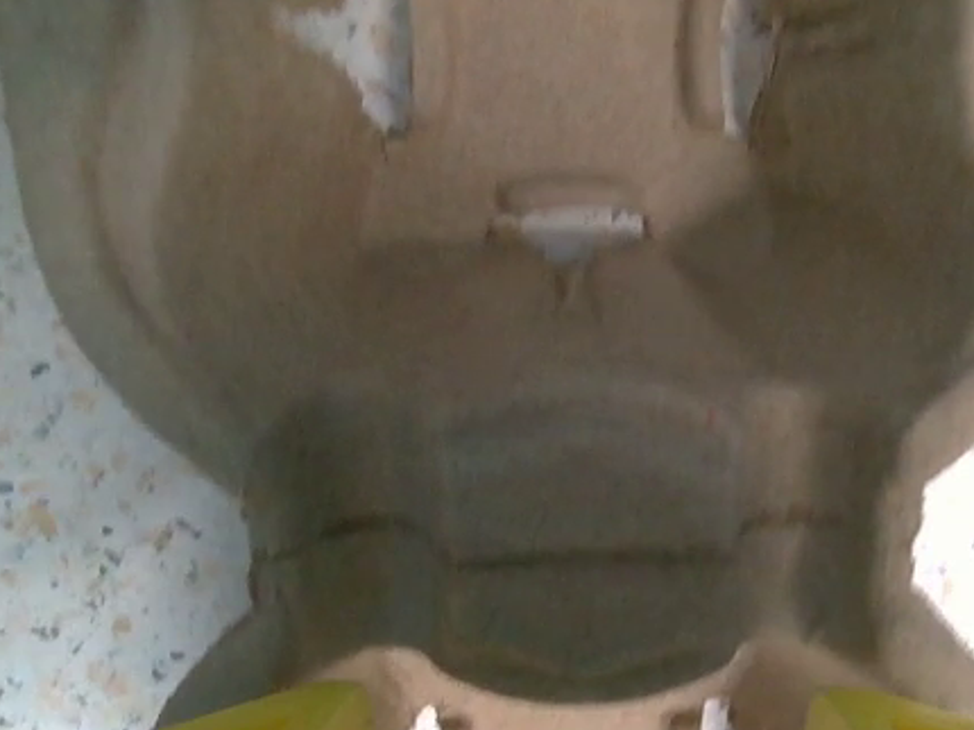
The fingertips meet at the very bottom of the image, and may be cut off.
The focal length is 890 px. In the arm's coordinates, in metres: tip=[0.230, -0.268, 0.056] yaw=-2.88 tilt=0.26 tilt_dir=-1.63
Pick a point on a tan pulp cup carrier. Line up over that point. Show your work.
Tan pulp cup carrier: pixel (583, 490)
Where the gripper would land: (587, 728)
Gap right in the image ~ 0.000 m
Gap up in the image ~ 0.027 m
Image right, in the arm's axes = (cos(yaw), sin(yaw)) = (cos(-2.88), sin(-2.88)) = (-0.966, -0.259)
Image up, in the arm's axes = (-sin(yaw), cos(yaw)) = (0.259, -0.966)
Move = gap right * image right + gap up * image up = 0.000 * (-0.966, -0.259) + 0.027 * (0.259, -0.966) = (0.007, -0.026) m
Goal = tip + move = (0.230, -0.268) + (0.007, -0.026) = (0.237, -0.294) m
Length of the move = sqrt(0.007**2 + (-0.026)**2) = 0.027 m
Lined up already (within 0.02 m)? 0.027 >= 0.02, so no
